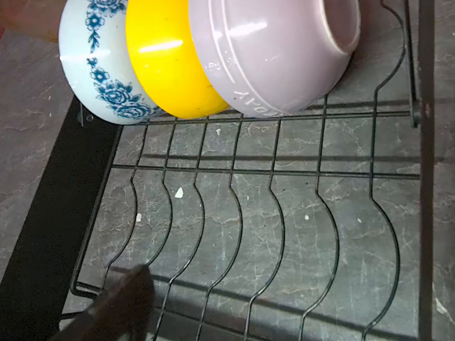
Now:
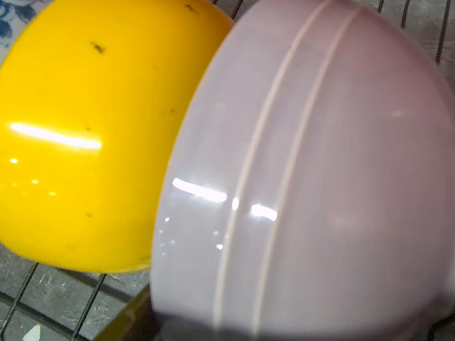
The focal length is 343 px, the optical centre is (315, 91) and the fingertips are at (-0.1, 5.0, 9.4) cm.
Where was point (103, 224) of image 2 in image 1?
[202, 87]
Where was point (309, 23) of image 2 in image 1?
out of view
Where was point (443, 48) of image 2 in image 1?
out of view
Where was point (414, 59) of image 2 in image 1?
out of view
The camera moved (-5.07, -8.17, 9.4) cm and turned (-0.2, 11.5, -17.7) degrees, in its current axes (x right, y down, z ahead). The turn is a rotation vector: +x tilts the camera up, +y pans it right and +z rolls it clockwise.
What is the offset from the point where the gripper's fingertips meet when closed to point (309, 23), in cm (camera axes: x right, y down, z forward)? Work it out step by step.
In image 1: out of view, so can't triangulate
Depth by eye ≈ 8.3 cm
Right of the camera = (x − centre x) × depth / focal length = (309 − 315) × 8.3 / 343 = -0.1 cm
Down from the camera = (y − centre y) × depth / focal length = (23 − 91) × 8.3 / 343 = -1.6 cm
From the fingertips = (right, down, depth) − fingertips = (-0.1, -1.6, 8.3) − (-0.1, 5.0, 9.4) = (0.0, -6.6, -1.1) cm
Between the fingers? no
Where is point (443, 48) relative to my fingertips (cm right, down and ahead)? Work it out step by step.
In image 1: out of view, so can't triangulate
Depth by eye ≈ 21.0 cm
Right of the camera = (x − centre x) × depth / focal length = (443 − 315) × 21.0 / 343 = 7.8 cm
Down from the camera = (y − centre y) × depth / focal length = (48 − 91) × 21.0 / 343 = -2.6 cm
From the fingertips = (right, down, depth) − fingertips = (7.8, -2.6, 21.0) − (-0.1, 5.0, 9.4) = (7.9, -7.6, 11.6) cm
Between the fingers? no
